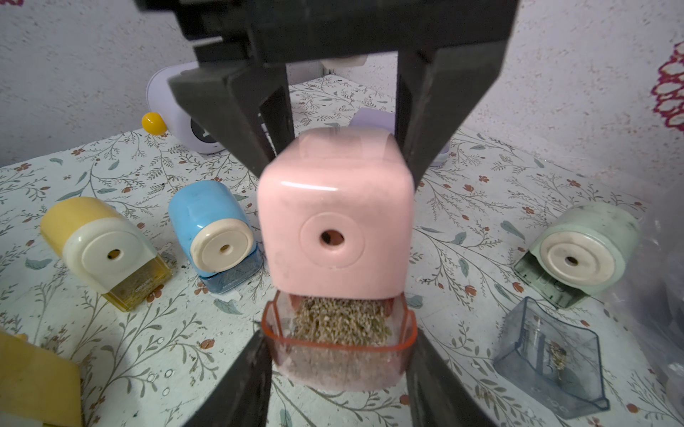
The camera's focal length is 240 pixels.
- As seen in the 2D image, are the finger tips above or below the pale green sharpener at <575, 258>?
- The finger tips appear below the pale green sharpener at <575, 258> in the 2D image.
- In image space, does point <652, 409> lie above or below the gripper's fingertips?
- In the image, point <652, 409> is below the gripper's fingertips.
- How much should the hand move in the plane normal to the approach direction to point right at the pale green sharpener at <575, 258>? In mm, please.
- It's 200 mm to the right and 38 mm down in the gripper's frame.
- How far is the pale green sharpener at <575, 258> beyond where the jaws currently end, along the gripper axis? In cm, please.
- Around 10.3 cm to go.
